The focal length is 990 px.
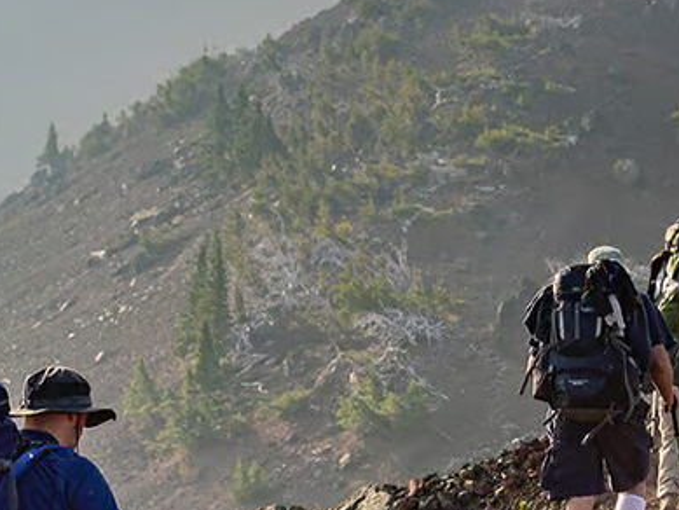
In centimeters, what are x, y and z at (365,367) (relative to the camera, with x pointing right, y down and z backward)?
(83, 357, -3135)

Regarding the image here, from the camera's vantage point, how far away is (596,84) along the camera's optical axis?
4380 centimetres

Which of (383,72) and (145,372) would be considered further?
(383,72)

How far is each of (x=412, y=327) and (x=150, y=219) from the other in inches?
803

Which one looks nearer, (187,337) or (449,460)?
(449,460)

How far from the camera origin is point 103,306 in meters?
44.2

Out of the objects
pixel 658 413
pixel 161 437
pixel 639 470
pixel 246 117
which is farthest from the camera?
pixel 246 117

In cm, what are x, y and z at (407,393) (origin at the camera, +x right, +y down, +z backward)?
(199, 405, -2881)

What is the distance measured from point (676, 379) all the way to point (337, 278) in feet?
98.5

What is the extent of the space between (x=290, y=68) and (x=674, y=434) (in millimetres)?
50461

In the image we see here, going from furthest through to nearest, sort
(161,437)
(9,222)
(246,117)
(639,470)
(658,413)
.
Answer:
(9,222), (246,117), (161,437), (658,413), (639,470)

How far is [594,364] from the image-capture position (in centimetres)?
460

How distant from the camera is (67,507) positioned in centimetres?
313

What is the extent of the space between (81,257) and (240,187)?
30.1 feet

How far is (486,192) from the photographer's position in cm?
3768

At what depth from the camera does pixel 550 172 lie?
126ft

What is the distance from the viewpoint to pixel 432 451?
2802 cm

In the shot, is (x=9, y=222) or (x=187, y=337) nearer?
(x=187, y=337)

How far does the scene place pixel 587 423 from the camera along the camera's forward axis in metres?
4.66

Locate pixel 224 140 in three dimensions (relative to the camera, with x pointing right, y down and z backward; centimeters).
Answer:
(-549, -547, -4827)

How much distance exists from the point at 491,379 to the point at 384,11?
2935cm

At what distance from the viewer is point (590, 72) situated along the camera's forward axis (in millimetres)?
44793

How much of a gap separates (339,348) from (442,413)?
17.5 ft
